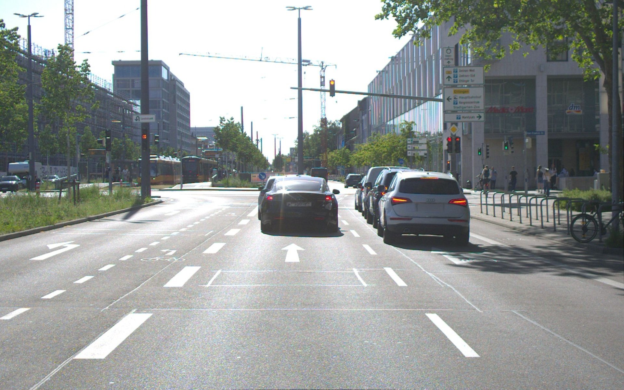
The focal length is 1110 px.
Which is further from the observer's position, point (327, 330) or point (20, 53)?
point (20, 53)

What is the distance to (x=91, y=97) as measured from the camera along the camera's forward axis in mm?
39837

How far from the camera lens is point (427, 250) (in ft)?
74.5

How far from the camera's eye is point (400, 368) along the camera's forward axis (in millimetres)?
8811

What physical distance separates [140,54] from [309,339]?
154 ft

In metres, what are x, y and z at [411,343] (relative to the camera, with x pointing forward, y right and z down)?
(10.15, 0.92, 1.38)

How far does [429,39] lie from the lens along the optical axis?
107 ft

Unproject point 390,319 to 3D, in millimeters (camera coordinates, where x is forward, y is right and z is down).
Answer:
(11726, 849, 1348)

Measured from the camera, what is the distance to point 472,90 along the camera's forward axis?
5552 cm

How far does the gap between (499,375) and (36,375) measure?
138 inches

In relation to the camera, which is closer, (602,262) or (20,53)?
(602,262)

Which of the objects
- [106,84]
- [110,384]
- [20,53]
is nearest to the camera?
[110,384]

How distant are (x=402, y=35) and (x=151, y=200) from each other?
17950mm

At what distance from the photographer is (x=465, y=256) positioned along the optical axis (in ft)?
68.4

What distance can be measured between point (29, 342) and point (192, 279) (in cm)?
610

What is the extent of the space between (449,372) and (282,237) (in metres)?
17.6

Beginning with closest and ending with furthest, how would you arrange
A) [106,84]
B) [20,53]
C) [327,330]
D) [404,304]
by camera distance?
[327,330] < [404,304] < [20,53] < [106,84]

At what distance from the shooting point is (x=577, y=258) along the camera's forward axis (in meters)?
21.3

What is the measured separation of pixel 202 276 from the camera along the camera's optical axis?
1655 centimetres

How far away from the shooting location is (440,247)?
78.4 ft

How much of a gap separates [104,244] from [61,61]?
717 inches

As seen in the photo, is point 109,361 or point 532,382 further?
point 109,361

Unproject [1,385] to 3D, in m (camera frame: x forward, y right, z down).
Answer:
(8.01, -2.22, 1.39)
